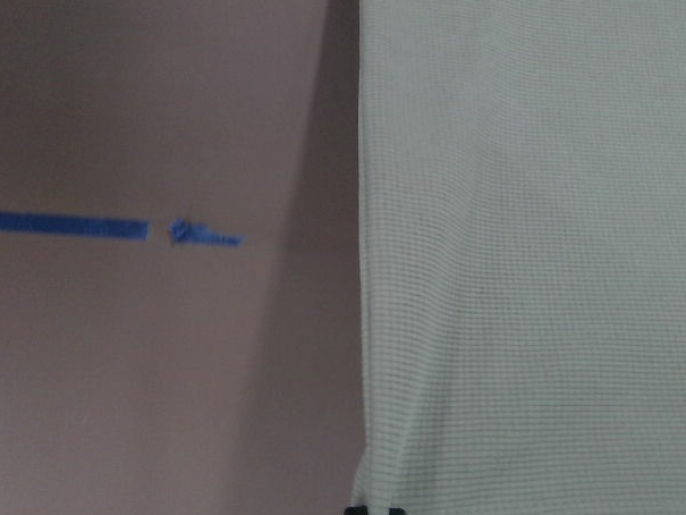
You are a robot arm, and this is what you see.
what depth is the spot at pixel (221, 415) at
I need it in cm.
26.9 cm
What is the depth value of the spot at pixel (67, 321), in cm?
26.1 cm
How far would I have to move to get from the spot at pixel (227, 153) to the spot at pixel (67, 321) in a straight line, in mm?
115 mm
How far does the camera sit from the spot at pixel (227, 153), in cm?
26.5 cm
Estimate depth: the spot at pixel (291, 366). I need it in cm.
27.0 cm
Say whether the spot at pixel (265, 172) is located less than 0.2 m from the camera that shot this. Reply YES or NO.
NO
